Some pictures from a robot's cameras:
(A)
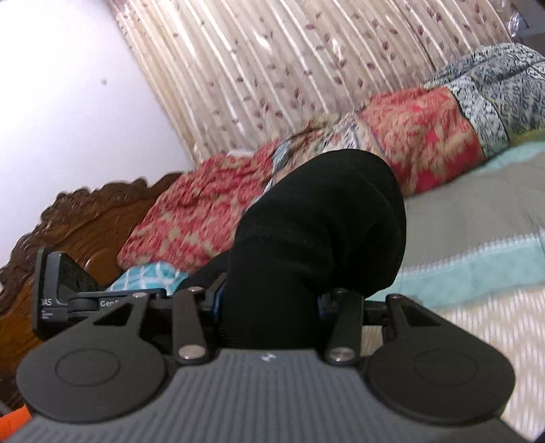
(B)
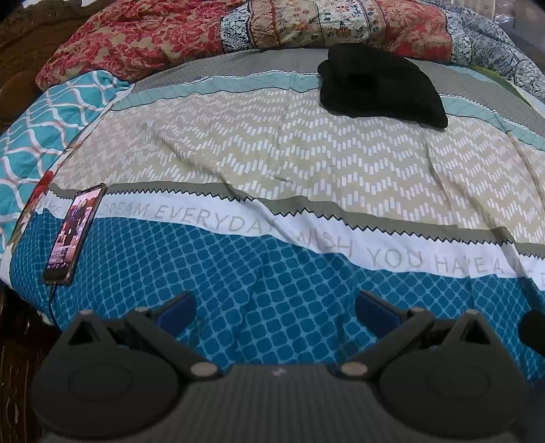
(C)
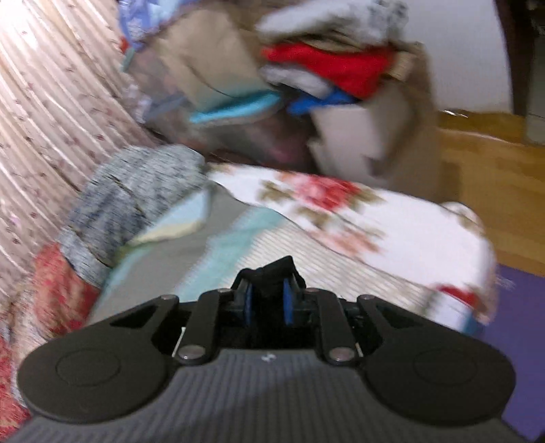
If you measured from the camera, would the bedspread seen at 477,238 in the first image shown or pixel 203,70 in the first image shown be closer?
The bedspread seen at 477,238 in the first image shown.
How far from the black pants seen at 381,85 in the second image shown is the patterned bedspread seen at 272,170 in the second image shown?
Approximately 219 millimetres.
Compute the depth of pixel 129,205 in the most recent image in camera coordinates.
Maybe 680 millimetres.
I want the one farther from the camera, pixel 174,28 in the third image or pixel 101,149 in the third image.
Pixel 101,149 in the third image is more distant.
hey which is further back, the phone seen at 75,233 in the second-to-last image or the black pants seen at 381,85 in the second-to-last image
It would be the black pants.
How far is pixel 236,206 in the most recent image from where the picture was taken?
Maybe 579 millimetres.
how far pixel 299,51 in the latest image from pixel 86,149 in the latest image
Estimated: 1170 millimetres.
